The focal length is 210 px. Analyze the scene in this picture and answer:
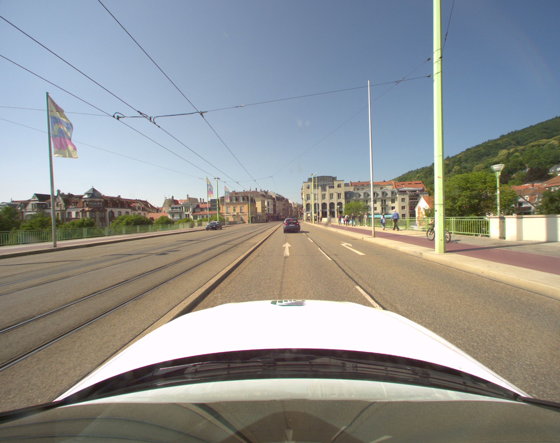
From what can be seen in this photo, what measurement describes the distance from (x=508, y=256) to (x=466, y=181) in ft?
135

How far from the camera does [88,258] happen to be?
1008cm

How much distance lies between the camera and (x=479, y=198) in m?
39.0

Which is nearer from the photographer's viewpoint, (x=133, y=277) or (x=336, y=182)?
(x=133, y=277)

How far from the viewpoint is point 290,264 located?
6.93 metres

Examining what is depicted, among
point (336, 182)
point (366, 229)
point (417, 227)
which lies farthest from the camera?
point (336, 182)

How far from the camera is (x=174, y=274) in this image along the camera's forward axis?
19.0 feet

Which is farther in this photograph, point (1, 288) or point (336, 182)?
point (336, 182)

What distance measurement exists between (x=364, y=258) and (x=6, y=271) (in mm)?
12605

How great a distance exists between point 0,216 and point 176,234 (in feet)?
233

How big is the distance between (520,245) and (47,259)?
2015 centimetres

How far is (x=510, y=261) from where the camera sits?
218 inches

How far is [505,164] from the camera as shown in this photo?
9619 mm

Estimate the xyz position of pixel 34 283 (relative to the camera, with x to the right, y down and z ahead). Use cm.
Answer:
(-607, 150, 543)

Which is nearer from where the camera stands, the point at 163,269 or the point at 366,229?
the point at 163,269

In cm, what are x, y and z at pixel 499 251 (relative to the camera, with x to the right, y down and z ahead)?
(737, 100, 695)

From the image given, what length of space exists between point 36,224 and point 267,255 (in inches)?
3131

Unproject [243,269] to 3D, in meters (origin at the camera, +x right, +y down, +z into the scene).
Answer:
(-1.09, 1.41, 6.44)

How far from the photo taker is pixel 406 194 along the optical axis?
7341 cm

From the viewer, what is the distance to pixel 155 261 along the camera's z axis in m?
7.87

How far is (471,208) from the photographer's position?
36780mm

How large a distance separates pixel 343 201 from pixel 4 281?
3079 inches

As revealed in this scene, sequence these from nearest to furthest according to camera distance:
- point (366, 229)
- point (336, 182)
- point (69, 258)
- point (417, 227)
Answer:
1. point (69, 258)
2. point (417, 227)
3. point (366, 229)
4. point (336, 182)
